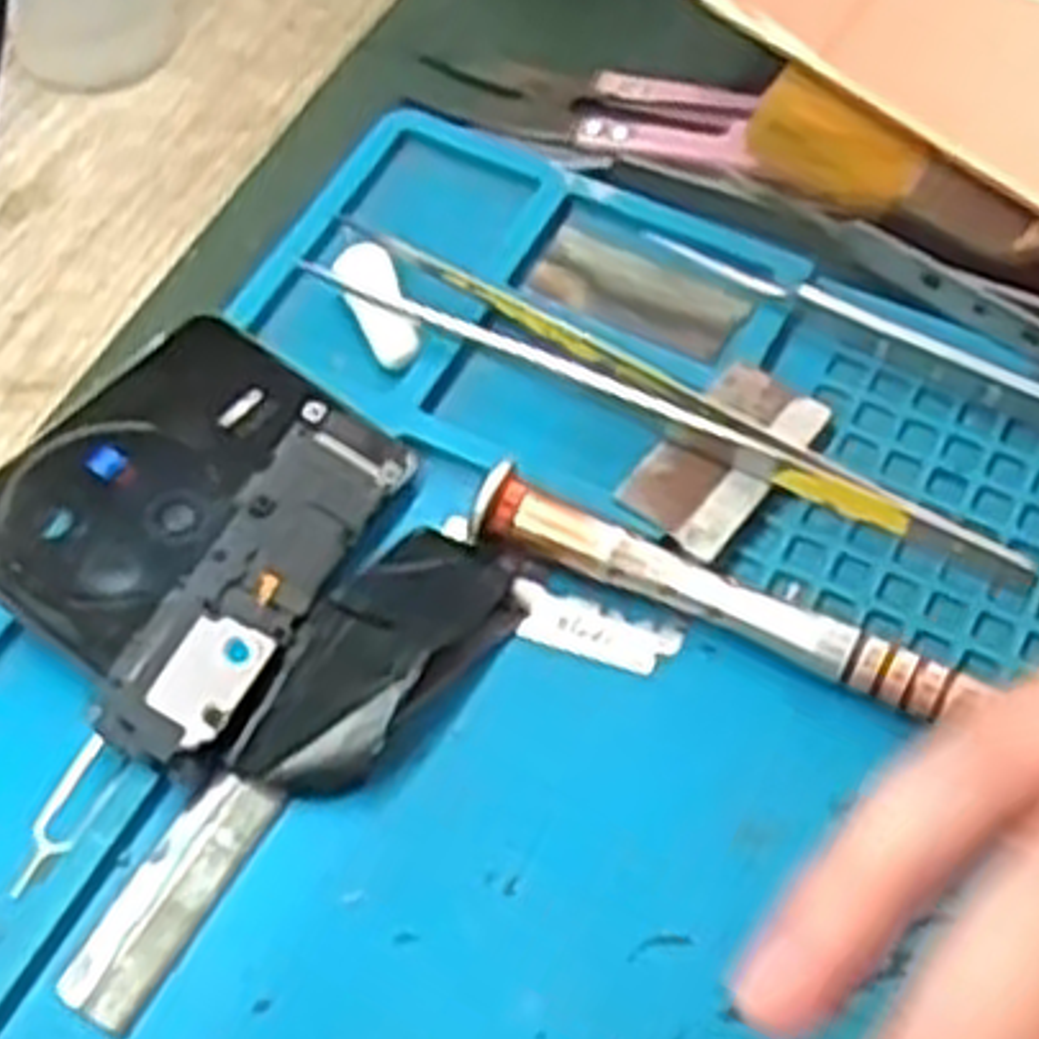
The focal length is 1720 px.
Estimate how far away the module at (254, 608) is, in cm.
26.7
